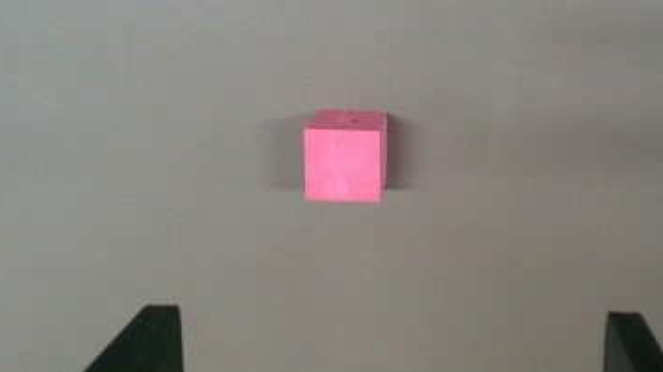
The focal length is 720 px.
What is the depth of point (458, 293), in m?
0.647
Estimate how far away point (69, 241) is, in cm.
64.2
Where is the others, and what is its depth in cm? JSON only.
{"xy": [345, 158], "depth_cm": 56.3}
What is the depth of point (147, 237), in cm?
64.0
